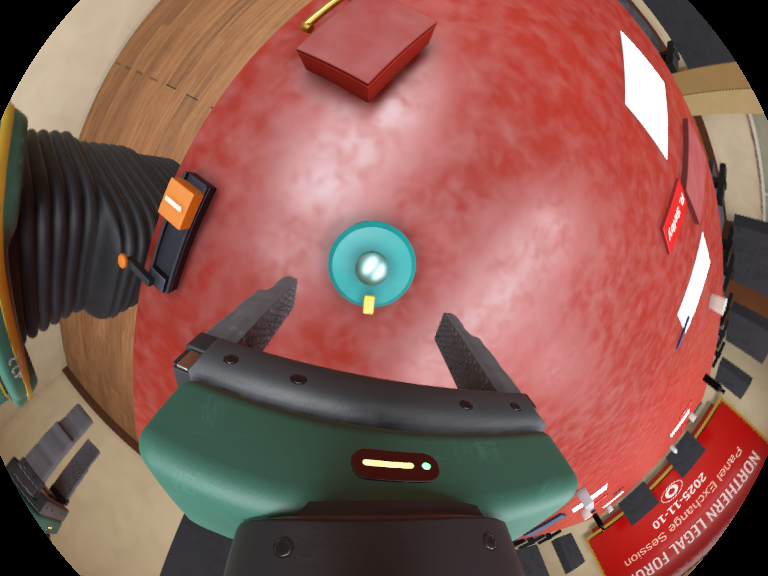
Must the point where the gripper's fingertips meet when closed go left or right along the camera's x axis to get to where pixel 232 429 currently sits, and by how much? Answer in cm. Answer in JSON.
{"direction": "left", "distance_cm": 2.0}

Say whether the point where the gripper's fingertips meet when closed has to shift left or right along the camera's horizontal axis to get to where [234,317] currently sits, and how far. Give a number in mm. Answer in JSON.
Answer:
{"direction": "left", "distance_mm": 56}

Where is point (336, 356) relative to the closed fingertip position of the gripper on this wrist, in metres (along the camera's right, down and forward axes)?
(-0.055, 0.079, 0.156)

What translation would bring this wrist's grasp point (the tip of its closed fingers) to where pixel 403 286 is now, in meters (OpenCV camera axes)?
(0.033, -0.018, 0.100)

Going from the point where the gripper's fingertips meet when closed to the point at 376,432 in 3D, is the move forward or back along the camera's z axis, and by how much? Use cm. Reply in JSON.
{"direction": "back", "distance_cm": 13.3}

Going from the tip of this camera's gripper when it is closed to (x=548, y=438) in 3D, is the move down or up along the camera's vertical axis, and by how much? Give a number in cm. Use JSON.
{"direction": "down", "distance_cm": 3.0}

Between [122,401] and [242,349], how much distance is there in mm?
3053

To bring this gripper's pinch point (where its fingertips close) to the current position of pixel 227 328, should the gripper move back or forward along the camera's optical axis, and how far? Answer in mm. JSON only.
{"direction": "back", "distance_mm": 95}

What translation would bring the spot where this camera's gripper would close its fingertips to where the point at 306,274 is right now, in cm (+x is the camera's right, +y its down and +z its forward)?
(-8.5, -3.3, 11.9)

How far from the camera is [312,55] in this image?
178mm

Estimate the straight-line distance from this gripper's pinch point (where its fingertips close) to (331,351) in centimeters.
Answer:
18.0

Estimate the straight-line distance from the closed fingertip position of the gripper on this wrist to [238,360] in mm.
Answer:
127

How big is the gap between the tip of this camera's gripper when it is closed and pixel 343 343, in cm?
16.7

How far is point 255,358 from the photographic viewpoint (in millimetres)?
65

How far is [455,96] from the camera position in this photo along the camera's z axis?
9.58 inches

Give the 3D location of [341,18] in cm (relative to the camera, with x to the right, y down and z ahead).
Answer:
(-4.7, -30.0, 16.2)

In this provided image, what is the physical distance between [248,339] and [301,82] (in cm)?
31.0

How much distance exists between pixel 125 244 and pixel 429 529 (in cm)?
55.4

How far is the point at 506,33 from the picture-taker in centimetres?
20.4

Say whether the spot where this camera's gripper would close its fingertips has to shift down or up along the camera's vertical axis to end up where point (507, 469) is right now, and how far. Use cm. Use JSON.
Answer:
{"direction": "down", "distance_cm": 2.7}
